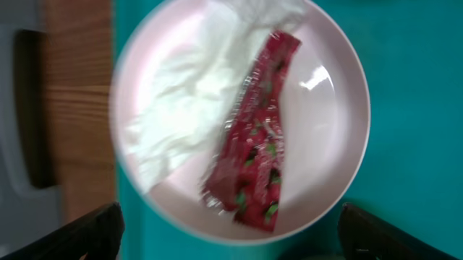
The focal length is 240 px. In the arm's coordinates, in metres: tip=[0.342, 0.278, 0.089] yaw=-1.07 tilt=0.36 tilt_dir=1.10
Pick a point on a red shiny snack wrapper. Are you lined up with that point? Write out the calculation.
Red shiny snack wrapper: pixel (255, 115)
Spot straight below the gripper: (251, 165)
Error right in the picture ≈ 0.001 m
Error up in the picture ≈ 0.035 m
Picture right, in the arm's axes = (cos(yaw), sin(yaw)) = (cos(-1.07), sin(-1.07)) = (0.480, -0.877)
Picture up, in the arm's axes = (-sin(yaw), cos(yaw)) = (0.877, 0.480)
Move = error right * picture right + error up * picture up = 0.001 * (0.480, -0.877) + 0.035 * (0.877, 0.480) = (0.031, 0.016) m
Target = tip + move = (0.342, 0.278) + (0.031, 0.016) = (0.373, 0.294) m
Distance to move = sqrt(0.031^2 + 0.016^2) = 0.035 m
Lined up (within 0.02 m)? 0.035 >= 0.02, so no
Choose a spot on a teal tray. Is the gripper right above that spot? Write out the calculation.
Teal tray: pixel (404, 32)
Spot straight below the gripper: (251, 165)
Error right in the picture ≈ 0.098 m
Error up in the picture ≈ 0.091 m
Picture right, in the arm's axes = (cos(yaw), sin(yaw)) = (cos(-1.07), sin(-1.07)) = (0.480, -0.877)
Picture up, in the arm's axes = (-sin(yaw), cos(yaw)) = (0.877, 0.480)
Move = error right * picture right + error up * picture up = 0.098 * (0.480, -0.877) + 0.091 * (0.877, 0.480) = (0.127, -0.042) m
Target = tip + move = (0.342, 0.278) + (0.127, -0.042) = (0.469, 0.236) m
Distance to move = sqrt(0.127^2 + (-0.042)^2) = 0.134 m
Lined up (within 0.02 m)? 0.134 >= 0.02, so no
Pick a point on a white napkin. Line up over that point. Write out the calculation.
White napkin: pixel (174, 130)
Spot straight below the gripper: (251, 165)
Error right in the picture ≈ -0.072 m
Error up in the picture ≈ 0.019 m
Picture right, in the arm's axes = (cos(yaw), sin(yaw)) = (cos(-1.07), sin(-1.07)) = (0.480, -0.877)
Picture up, in the arm's axes = (-sin(yaw), cos(yaw)) = (0.877, 0.480)
Move = error right * picture right + error up * picture up = -0.072 * (0.480, -0.877) + 0.019 * (0.877, 0.480) = (-0.018, 0.072) m
Target = tip + move = (0.342, 0.278) + (-0.018, 0.072) = (0.324, 0.350) m
Distance to move = sqrt((-0.018)^2 + 0.072^2) = 0.074 m
Lined up to begin with (within 0.02 m)? 0.074 >= 0.02, so no
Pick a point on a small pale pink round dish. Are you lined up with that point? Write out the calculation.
Small pale pink round dish: pixel (325, 97)
Spot straight below the gripper: (251, 165)
Error right in the picture ≈ 0.050 m
Error up in the picture ≈ 0.048 m
Picture right, in the arm's axes = (cos(yaw), sin(yaw)) = (cos(-1.07), sin(-1.07)) = (0.480, -0.877)
Picture up, in the arm's axes = (-sin(yaw), cos(yaw)) = (0.877, 0.480)
Move = error right * picture right + error up * picture up = 0.050 * (0.480, -0.877) + 0.048 * (0.877, 0.480) = (0.066, -0.021) m
Target = tip + move = (0.342, 0.278) + (0.066, -0.021) = (0.408, 0.257) m
Distance to move = sqrt(0.066^2 + (-0.021)^2) = 0.069 m
Lined up (within 0.02 m)? 0.069 >= 0.02, so no
